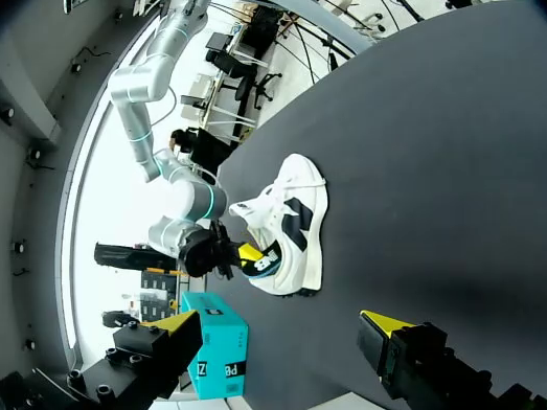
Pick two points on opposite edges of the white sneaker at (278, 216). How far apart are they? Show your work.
Actual size ≈ 23.0 cm
Endpoints: (278, 174), (278, 294)
Size in pixels = 294 − 174 = 120 px
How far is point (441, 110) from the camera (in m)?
0.218
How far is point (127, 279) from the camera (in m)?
2.683
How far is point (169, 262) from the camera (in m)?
2.583
